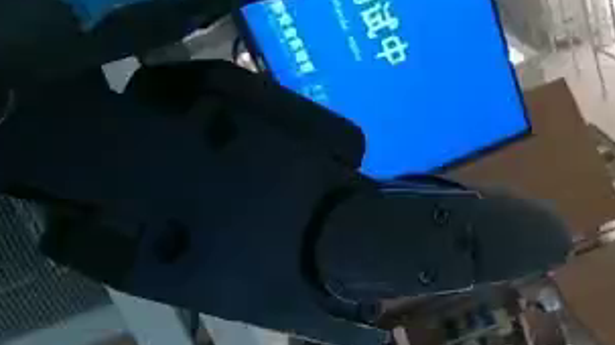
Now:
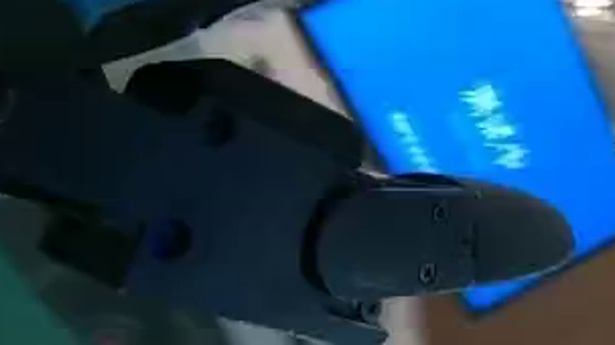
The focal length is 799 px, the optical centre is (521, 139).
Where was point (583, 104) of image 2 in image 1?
[476, 4]
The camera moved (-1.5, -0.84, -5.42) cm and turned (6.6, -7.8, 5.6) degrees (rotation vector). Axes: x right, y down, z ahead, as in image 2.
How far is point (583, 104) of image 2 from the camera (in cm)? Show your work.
Same point in image 1: (476, 4)
Lens distortion: small
Without the rotation = (476, 4) rotated by (-6.6, 7.8, -5.6) degrees = (576, 97)
Shift in x = 576 - 583 = -7 px, too small to triangulate
Depth: about 128.6 cm
